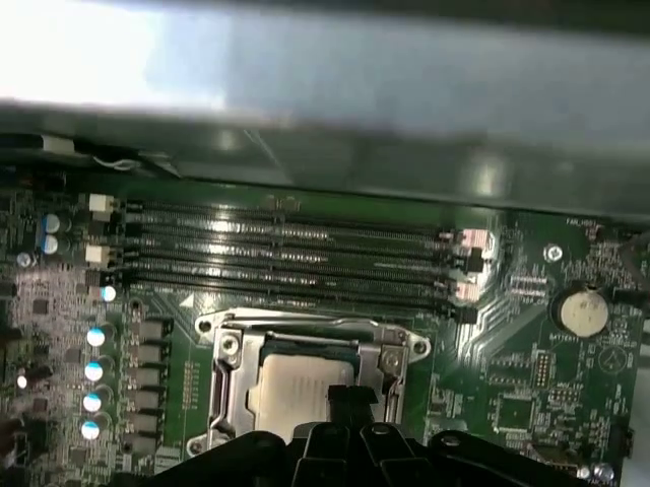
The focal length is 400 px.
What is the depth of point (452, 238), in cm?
16.5
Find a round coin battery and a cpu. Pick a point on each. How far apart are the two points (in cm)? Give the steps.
Round coin battery: at (581, 312), depth ≈ 17.0 cm
Cpu: at (289, 391), depth ≈ 17.3 cm
Difference across the image ≈ 12.9 cm
Depth difference = 17.3 − 17.0 = 0.3 cm
Distance = √(difference across the image² + depth difference²) = √(12.9² + 0.3²) = 12.9 cm
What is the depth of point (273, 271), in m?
0.176
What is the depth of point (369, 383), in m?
0.173
